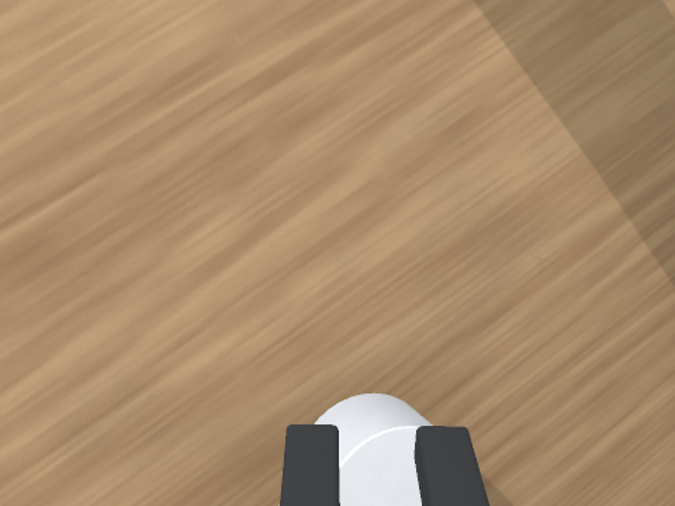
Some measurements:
What's the depth of the cylinder at pixel x=376, y=450 in this frame in centimeters? A rough figure will do. Answer in JSON. -> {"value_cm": 24}
What's the depth of the spot at pixel x=24, y=148 in this frame in centimeters? A rough figure will do. Answer in JSON. -> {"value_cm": 22}
What's the depth of the spot at pixel x=272, y=437 in this frame in centimeters? A rough figure will do. Answer in JSON. -> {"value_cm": 26}
What's the depth of the spot at pixel x=218, y=329 in this frame in centimeters? A rough figure will do. Answer in JSON. -> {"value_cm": 25}
What's the depth of the spot at pixel x=495, y=20 in this frame in centimeters? A rough figure will do. Answer in JSON. -> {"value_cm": 27}
What's the depth of the spot at pixel x=322, y=37 in this frame in centimeters? A rough figure will do. Answer in JSON. -> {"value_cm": 25}
